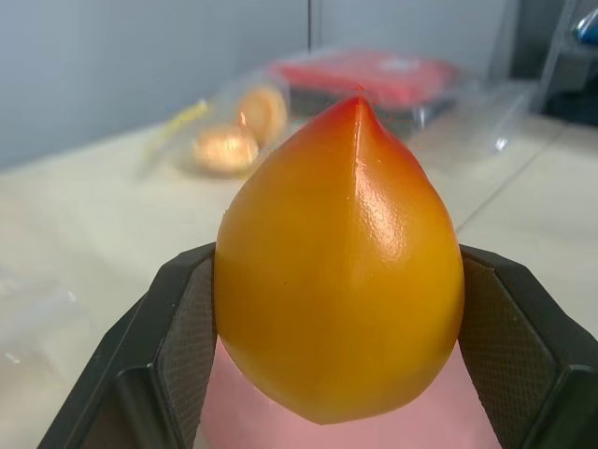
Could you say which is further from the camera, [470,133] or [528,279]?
[470,133]

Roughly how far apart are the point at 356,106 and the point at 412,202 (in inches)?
0.92

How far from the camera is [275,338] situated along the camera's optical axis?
0.08 meters

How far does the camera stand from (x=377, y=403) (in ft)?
0.26

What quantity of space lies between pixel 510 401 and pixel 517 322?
0.60 inches

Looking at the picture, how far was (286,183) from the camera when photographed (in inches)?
3.10

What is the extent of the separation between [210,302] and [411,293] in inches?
1.78

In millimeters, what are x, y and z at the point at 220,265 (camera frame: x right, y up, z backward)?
(-18, -9, -85)

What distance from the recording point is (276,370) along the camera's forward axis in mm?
80

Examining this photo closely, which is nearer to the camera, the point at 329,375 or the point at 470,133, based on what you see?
the point at 329,375

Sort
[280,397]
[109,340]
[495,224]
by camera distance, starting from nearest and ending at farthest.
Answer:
[109,340] < [280,397] < [495,224]

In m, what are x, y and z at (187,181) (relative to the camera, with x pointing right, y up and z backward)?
(-0.111, 0.043, -0.367)

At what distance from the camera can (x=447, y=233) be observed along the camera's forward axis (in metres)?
0.08

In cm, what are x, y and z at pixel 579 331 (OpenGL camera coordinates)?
(4.7, -1.8, -6.1)

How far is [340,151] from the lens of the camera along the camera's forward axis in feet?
0.24

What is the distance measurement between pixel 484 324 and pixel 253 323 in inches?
1.93

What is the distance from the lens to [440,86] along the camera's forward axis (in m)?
0.44

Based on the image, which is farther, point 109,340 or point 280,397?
point 280,397

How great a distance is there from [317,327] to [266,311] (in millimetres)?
11

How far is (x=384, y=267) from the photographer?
70 mm

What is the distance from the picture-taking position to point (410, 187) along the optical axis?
7.8 centimetres

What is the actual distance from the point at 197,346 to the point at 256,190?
0.117ft

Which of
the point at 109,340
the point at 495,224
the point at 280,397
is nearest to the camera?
the point at 109,340
